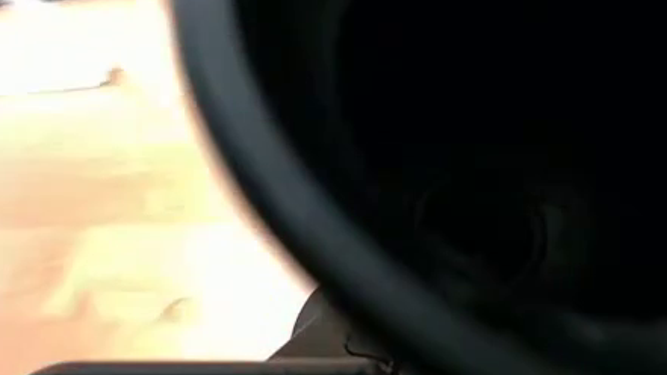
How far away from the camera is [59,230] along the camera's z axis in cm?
27.2

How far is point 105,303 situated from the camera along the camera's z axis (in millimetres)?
249

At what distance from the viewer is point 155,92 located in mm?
290

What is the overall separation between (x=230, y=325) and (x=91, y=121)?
0.501 feet

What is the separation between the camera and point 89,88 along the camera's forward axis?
0.304 meters

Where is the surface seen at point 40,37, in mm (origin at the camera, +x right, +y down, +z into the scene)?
(-191, -98, 329)

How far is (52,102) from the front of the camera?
308 millimetres

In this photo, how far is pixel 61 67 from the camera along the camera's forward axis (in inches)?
12.32

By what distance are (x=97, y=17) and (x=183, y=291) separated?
0.647ft

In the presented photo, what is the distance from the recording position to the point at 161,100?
11.29 inches

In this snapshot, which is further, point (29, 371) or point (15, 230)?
point (15, 230)

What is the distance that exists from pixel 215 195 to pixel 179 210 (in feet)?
0.067

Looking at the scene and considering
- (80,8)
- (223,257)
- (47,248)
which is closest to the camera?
(223,257)

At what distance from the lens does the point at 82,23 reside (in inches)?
12.81

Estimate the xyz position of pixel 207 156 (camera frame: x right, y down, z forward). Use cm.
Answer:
(-6.6, -1.7, 26.5)

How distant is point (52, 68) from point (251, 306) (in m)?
0.207

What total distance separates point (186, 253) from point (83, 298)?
0.057 meters

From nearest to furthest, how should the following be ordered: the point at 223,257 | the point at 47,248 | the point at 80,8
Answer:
1. the point at 223,257
2. the point at 47,248
3. the point at 80,8

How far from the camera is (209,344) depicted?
229 millimetres

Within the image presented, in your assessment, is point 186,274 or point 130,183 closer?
point 186,274

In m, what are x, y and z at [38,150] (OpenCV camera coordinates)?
(-0.172, -0.022, 0.296)

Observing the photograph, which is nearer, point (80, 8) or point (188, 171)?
point (188, 171)

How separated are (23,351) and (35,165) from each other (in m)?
0.104
